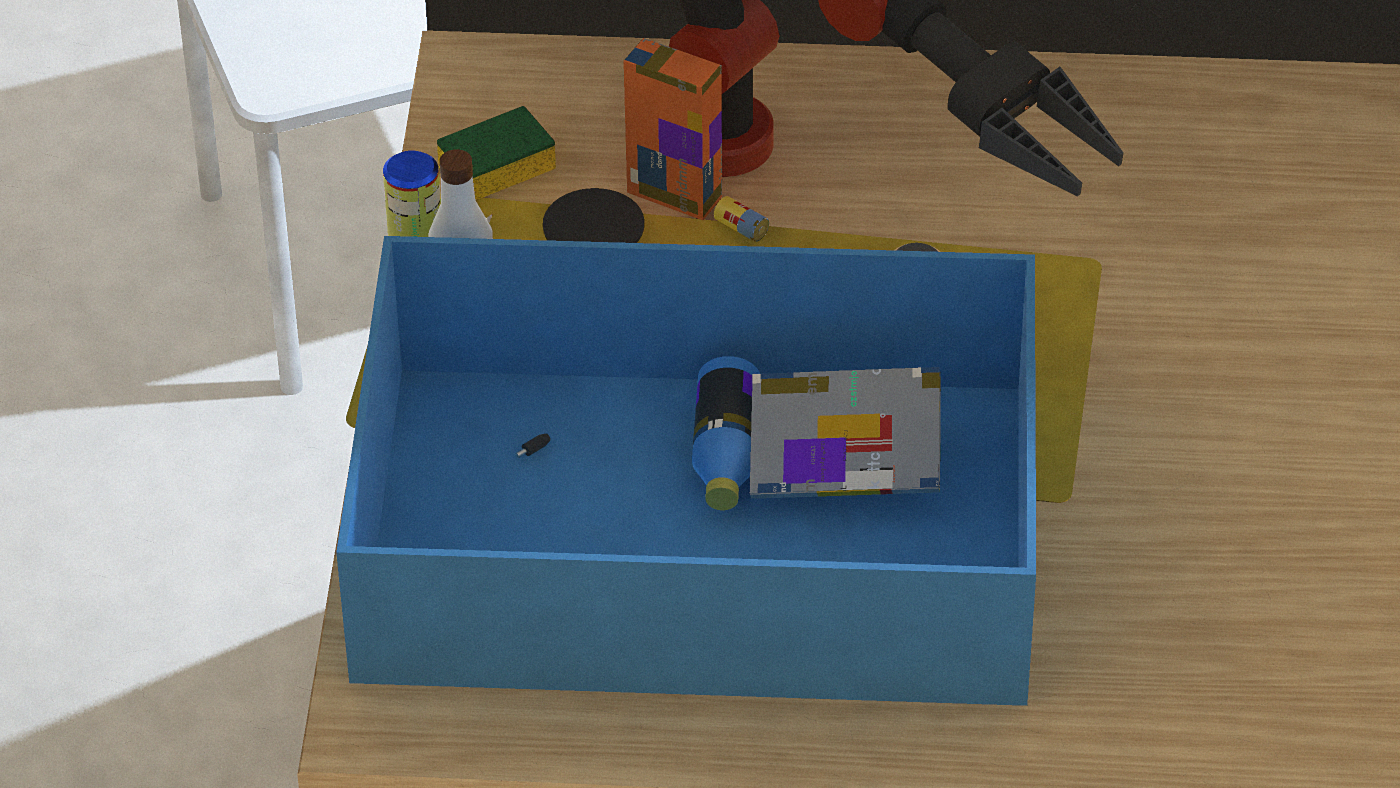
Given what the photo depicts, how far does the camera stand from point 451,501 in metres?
4.009

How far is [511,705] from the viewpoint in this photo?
12.592 ft

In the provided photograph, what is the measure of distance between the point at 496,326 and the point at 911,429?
414 millimetres

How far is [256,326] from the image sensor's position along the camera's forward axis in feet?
18.054

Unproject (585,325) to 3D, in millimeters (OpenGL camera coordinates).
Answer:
(-107, 64, -4077)

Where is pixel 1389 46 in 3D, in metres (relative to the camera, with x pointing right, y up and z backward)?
(0.722, 0.364, -4.555)

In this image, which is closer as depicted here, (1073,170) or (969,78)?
(969,78)

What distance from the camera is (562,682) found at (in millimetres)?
3841

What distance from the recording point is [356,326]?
5501mm

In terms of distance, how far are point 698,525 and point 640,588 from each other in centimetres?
24.6

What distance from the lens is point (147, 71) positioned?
585.5 cm

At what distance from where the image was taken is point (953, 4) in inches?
179.21

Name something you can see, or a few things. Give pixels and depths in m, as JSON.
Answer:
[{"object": "box", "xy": [673, 128], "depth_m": 4.215}, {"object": "plug", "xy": [533, 445], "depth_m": 4.044}]

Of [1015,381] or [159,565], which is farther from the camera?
[159,565]

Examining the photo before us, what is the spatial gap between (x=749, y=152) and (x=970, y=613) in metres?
0.728

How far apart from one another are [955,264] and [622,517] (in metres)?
0.384

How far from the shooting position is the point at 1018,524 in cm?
398.2

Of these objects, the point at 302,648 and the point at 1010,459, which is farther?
the point at 302,648
